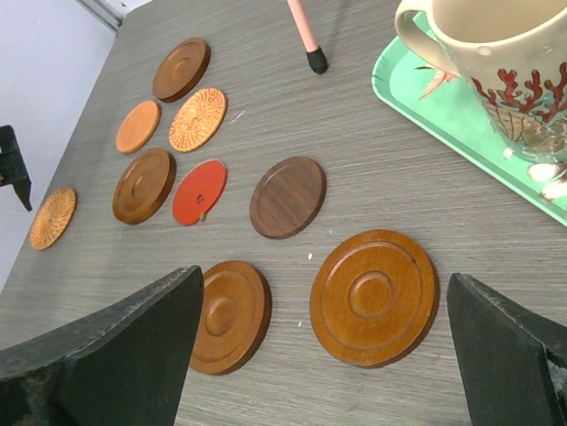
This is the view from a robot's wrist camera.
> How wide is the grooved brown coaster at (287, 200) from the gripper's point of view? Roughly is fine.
90 mm
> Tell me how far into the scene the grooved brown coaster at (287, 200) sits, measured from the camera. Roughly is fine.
469 mm
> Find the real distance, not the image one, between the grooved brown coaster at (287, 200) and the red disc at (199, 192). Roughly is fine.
144 mm
